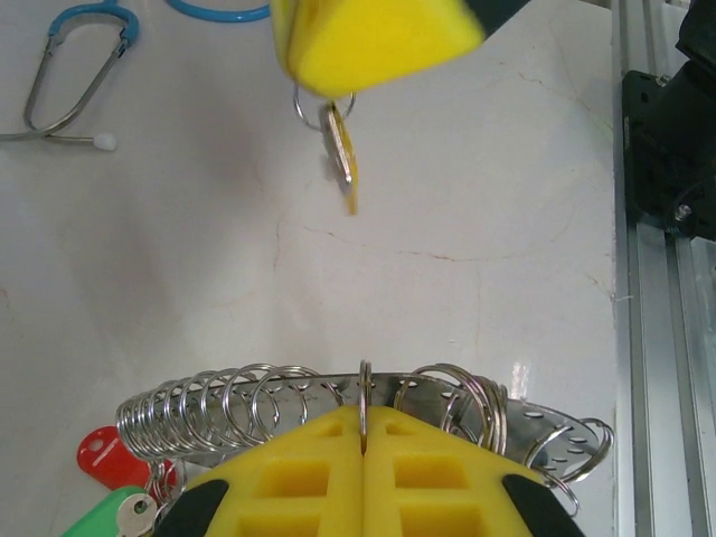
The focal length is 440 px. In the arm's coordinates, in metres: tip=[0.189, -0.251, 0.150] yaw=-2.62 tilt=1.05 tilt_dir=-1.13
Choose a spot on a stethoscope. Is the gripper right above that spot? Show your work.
Stethoscope: pixel (79, 62)
Going straight down, the gripper lands at: (331, 503)
Offset right in the picture ≈ -0.212 m
Offset up in the picture ≈ 0.312 m
Picture right, in the arm's axes = (cos(yaw), sin(yaw)) = (cos(-2.62), sin(-2.62)) = (-0.867, -0.498)
Picture up, in the arm's axes = (-sin(yaw), cos(yaw)) = (0.498, -0.867)
Move = offset right · picture right + offset up · picture up = -0.212 · (-0.867, -0.498) + 0.312 · (0.498, -0.867) = (0.339, -0.165) m
New position = tip + move = (0.189, -0.251) + (0.339, -0.165) = (0.528, -0.416) m
Distance to move = √(0.339² + (-0.165)²) = 0.377 m
Lined up (within 0.02 m)? 0.377 ≥ 0.02, so no
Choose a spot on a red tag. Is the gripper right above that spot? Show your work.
Red tag: pixel (107, 458)
Going straight down, the gripper lands at: (331, 503)
Offset right in the picture ≈ -0.103 m
Offset up in the picture ≈ 0.017 m
Picture right, in the arm's axes = (cos(yaw), sin(yaw)) = (cos(-2.62), sin(-2.62)) = (-0.867, -0.498)
Picture up, in the arm's axes = (-sin(yaw), cos(yaw)) = (0.498, -0.867)
Move = offset right · picture right + offset up · picture up = -0.103 · (-0.867, -0.498) + 0.017 · (0.498, -0.867) = (0.098, 0.037) m
New position = tip + move = (0.189, -0.251) + (0.098, 0.037) = (0.287, -0.214) m
Distance to move = √(0.098² + 0.037²) = 0.105 m
Lined up (within 0.02 m)? 0.105 ≥ 0.02, so no
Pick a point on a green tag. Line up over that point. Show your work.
Green tag: pixel (101, 516)
Going straight down, the gripper lands at: (331, 503)
Offset right in the picture ≈ -0.098 m
Offset up in the picture ≈ -0.006 m
Picture right, in the arm's axes = (cos(yaw), sin(yaw)) = (cos(-2.62), sin(-2.62)) = (-0.867, -0.498)
Picture up, in the arm's axes = (-sin(yaw), cos(yaw)) = (0.498, -0.867)
Move = offset right · picture right + offset up · picture up = -0.098 · (-0.867, -0.498) + (-0.006) · (0.498, -0.867) = (0.082, 0.054) m
New position = tip + move = (0.189, -0.251) + (0.082, 0.054) = (0.271, -0.197) m
Distance to move = √(0.082² + 0.054²) = 0.098 m
Already lined up (within 0.02 m)? 0.098 ≥ 0.02, so no
